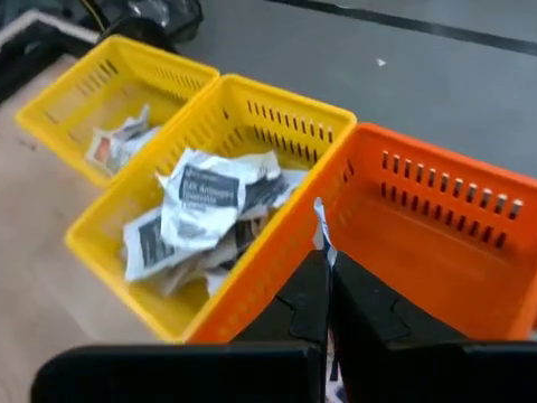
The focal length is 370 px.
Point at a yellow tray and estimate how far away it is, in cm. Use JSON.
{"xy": [129, 76], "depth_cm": 34.5}
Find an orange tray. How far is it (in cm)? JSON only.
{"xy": [450, 224], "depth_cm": 20.9}
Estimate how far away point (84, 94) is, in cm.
32.4
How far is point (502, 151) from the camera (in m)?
1.21
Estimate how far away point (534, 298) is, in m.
0.14
